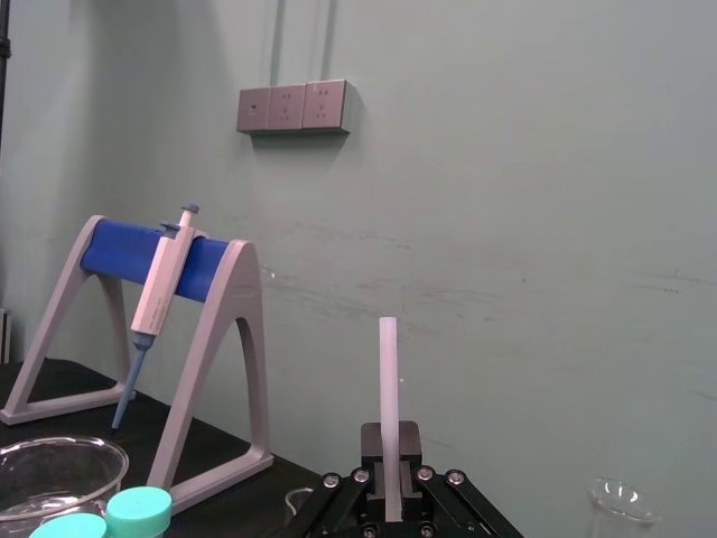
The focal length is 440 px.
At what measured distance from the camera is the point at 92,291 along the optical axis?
130.9 centimetres

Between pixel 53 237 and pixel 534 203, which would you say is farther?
pixel 53 237

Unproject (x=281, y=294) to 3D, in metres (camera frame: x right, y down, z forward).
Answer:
(-0.167, 0.037, 0.912)

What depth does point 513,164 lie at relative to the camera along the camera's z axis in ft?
2.235

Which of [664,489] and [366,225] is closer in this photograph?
[664,489]

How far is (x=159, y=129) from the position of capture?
3.666 feet

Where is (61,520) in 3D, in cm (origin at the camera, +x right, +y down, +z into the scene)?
(-15.7, 12.7, 22.7)

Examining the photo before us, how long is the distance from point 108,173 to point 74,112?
272 millimetres

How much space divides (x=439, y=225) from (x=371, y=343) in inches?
9.63

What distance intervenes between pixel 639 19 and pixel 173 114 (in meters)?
0.984

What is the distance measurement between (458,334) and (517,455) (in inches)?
8.04

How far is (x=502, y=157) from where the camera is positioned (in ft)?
2.261

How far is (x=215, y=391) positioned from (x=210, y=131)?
1.973ft

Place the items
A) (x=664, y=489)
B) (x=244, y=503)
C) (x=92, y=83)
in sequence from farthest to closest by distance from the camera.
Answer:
(x=92, y=83), (x=664, y=489), (x=244, y=503)

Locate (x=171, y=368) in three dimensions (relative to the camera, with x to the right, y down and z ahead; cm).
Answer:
(-47.1, 22.7, 108.4)

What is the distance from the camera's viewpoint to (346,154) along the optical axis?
0.833 metres

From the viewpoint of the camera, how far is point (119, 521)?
0.234 m

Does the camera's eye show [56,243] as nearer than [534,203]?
No

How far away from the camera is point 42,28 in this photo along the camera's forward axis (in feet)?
4.666

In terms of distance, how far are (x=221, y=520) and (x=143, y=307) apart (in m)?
0.227

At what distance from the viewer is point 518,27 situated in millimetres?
677

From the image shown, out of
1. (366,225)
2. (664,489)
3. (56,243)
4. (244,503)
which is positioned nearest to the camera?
(244,503)

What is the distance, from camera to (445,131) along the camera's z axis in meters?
0.736
